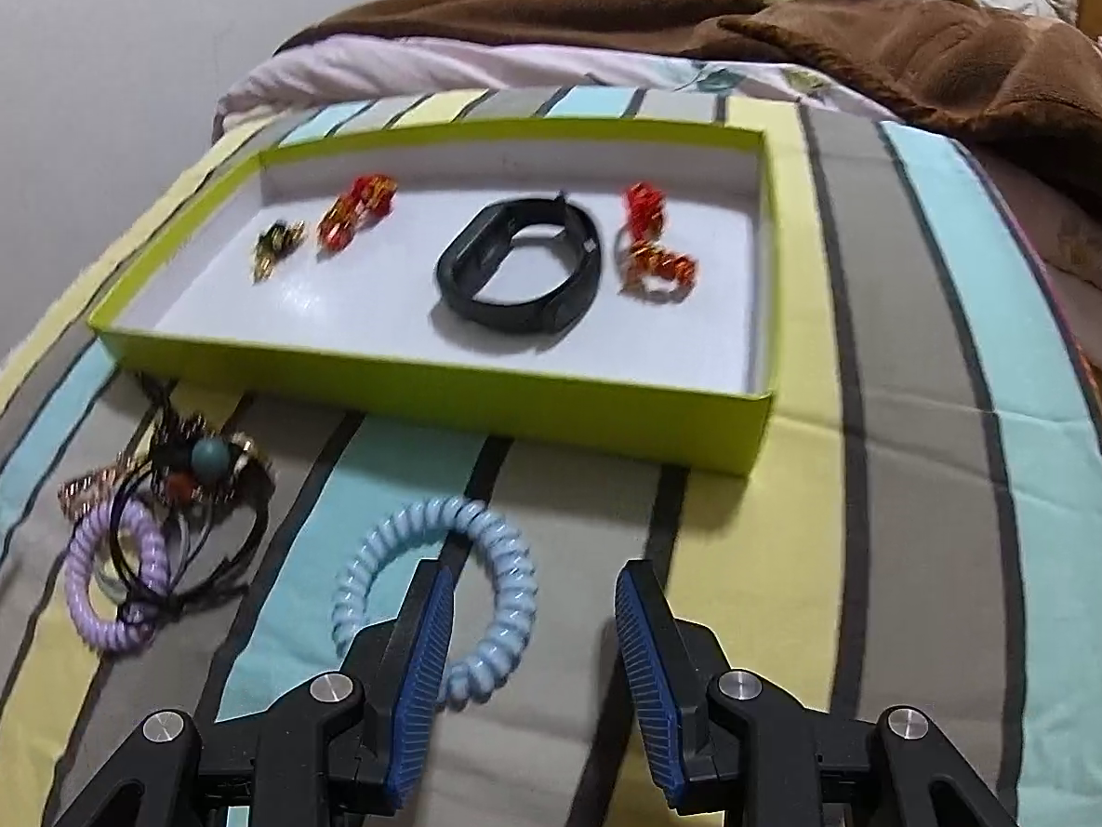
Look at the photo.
Operator: depth of the blue coil
Robot: ~12.1 cm
Operator: width check, the black wristband located at (484, 246) vs 2 cm: is it wider
Robot: yep
